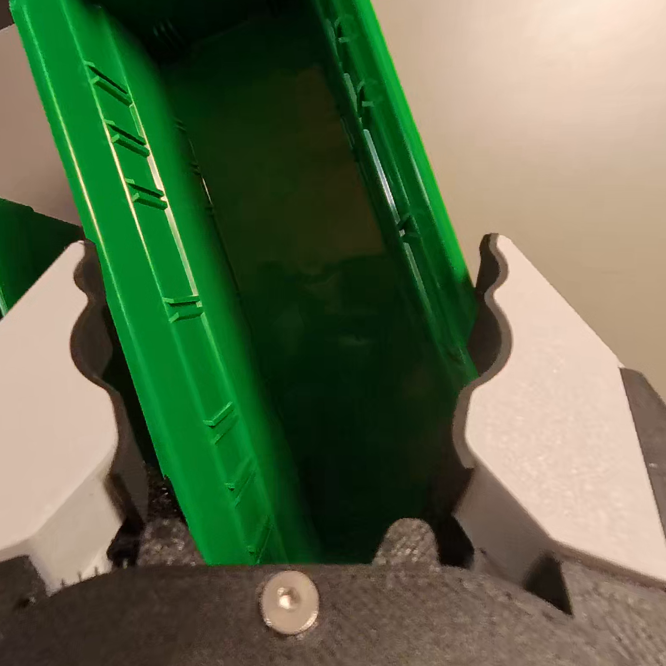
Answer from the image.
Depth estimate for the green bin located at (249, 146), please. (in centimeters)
23.4
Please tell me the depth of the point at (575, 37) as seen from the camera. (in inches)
10.2
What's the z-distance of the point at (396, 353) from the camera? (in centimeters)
23.8
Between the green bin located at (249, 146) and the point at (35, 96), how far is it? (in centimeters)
18.0
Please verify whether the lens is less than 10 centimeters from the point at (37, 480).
yes
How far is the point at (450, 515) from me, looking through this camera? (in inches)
3.2
